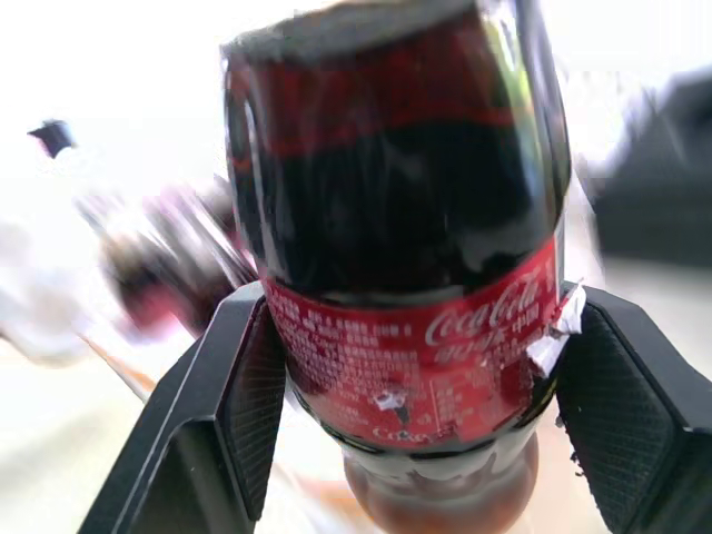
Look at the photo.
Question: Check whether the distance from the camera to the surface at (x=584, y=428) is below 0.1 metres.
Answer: yes

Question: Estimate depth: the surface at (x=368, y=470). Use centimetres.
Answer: 8.0 centimetres

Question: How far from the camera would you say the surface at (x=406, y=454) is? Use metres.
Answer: 0.068 metres

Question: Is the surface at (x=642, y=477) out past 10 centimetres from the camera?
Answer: no

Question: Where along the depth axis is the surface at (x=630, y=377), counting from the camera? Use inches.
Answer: 2.5 inches

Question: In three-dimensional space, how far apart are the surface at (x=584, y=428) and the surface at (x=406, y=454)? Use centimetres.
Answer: 3.0 centimetres

